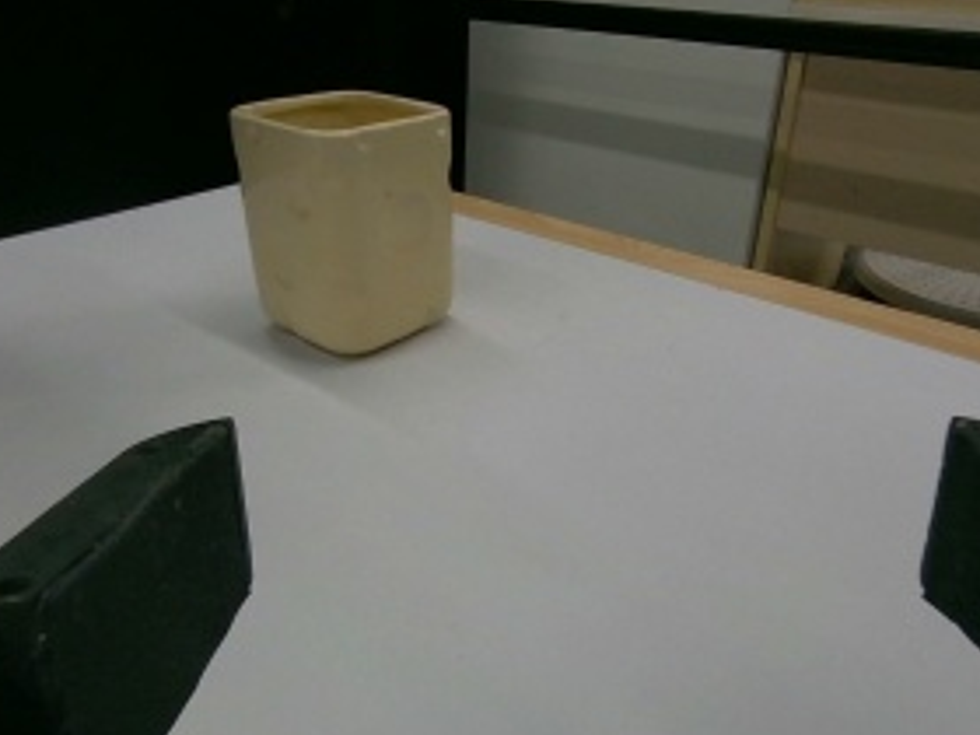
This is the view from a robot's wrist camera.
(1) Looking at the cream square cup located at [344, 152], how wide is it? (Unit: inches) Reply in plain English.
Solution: The true width of the cream square cup located at [344, 152] is 3.8 inches.
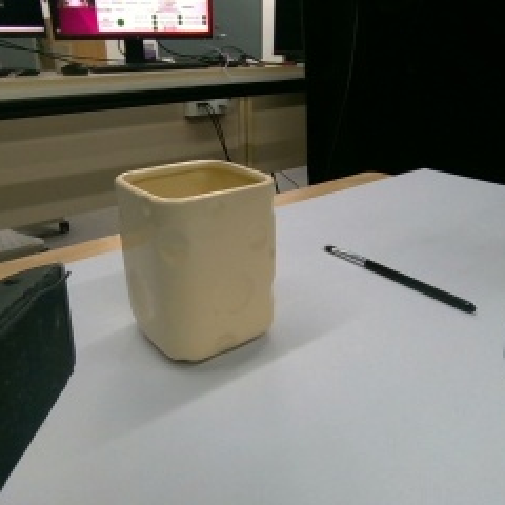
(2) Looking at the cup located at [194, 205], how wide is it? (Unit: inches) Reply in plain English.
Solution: The true width of the cup located at [194, 205] is 3.8 inches.
